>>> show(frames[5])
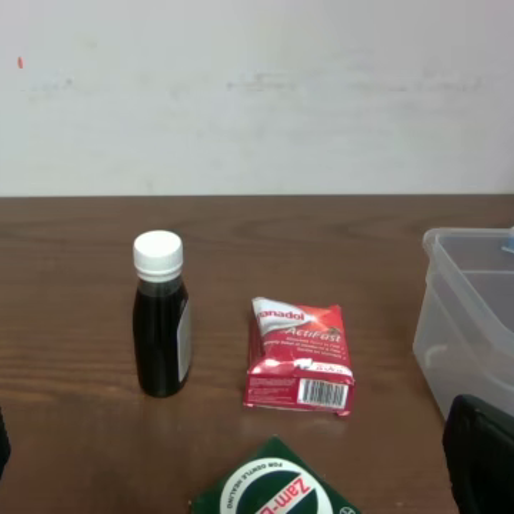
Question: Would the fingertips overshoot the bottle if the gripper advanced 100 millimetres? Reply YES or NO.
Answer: NO.

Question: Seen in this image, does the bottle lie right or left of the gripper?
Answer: Left.

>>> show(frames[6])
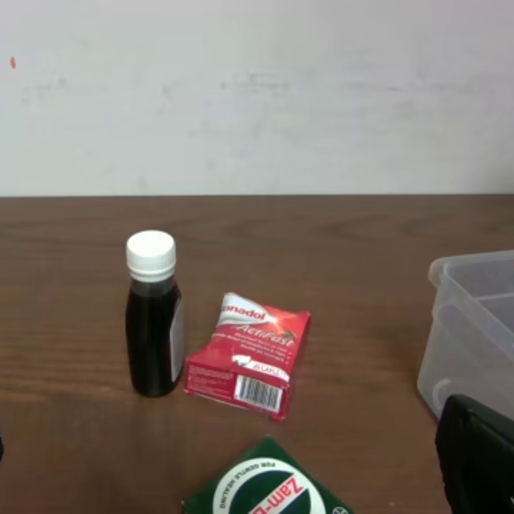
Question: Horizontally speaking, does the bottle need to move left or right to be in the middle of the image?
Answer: Right.

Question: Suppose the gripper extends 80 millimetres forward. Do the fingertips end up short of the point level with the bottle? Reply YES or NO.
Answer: YES.

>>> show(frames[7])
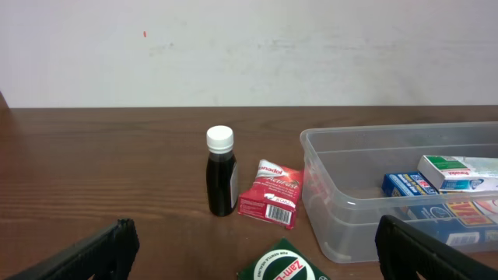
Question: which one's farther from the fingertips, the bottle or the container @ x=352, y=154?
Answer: The container.

